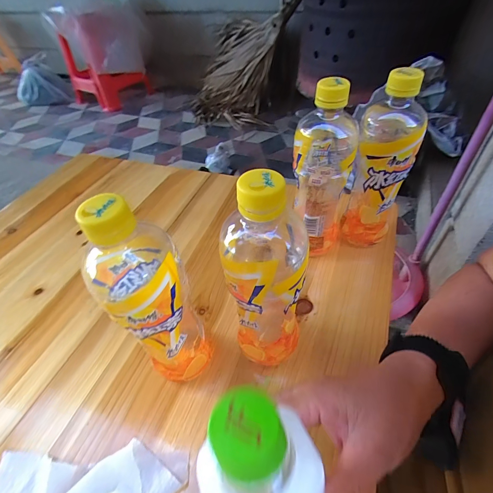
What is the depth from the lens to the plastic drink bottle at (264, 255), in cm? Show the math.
Opposite edges: (263, 169), (263, 365)
Physical span across the view ≈ 16.2 cm
Apparent span = 365 − 169 = 196 px
Focal length ≈ 290 px
Distance = focal length × physical span / apparent span = 290 × 16.2 / 196 = 24.0 cm
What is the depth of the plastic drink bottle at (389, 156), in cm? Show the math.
Opposite edges: (416, 68), (349, 243)
Physical span across the view ≈ 22.6 cm
Apparent span = √((416 − 349)² + (243 − 68)²) = 187 px
Distance = focal length × physical span / apparent span = 290 × 22.6 / 187 = 35.0 cm
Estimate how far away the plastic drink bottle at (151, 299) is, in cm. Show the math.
Opposite edges: (76, 209), (210, 359)
Physical span across the view ≈ 17.4 cm
Apparent span = √((210 − 76)² + (359 − 209)²) = 201 px
Distance = focal length × physical span / apparent span = 290 × 17.4 / 201 = 25.1 cm
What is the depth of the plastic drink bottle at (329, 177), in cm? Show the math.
Opposite edges: (324, 77), (324, 253)
Physical span across the view ≈ 20.6 cm
Apparent span = 253 − 77 = 176 px
Distance = focal length × physical span / apparent span = 290 × 20.6 / 176 = 33.9 cm
